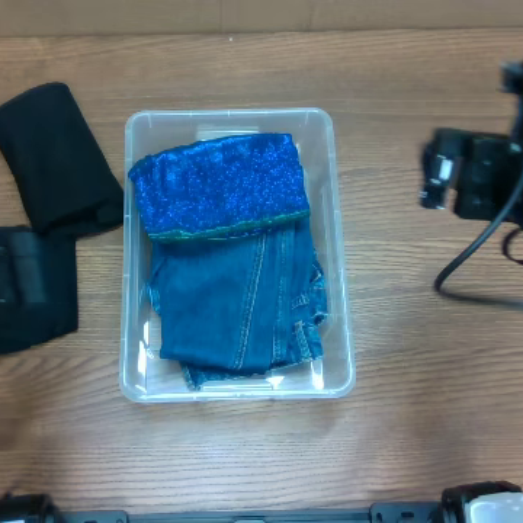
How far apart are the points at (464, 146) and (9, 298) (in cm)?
40.2
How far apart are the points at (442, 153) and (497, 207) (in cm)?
6.1
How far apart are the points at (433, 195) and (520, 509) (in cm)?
31.2
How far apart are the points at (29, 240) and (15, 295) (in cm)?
5.1
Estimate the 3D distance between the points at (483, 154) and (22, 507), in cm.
55.7
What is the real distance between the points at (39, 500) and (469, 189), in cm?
52.4
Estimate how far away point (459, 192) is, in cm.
53.5
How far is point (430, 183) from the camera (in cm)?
54.9
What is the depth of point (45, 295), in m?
0.602
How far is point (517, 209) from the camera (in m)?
0.493
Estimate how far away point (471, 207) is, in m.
0.538
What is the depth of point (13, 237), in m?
0.589
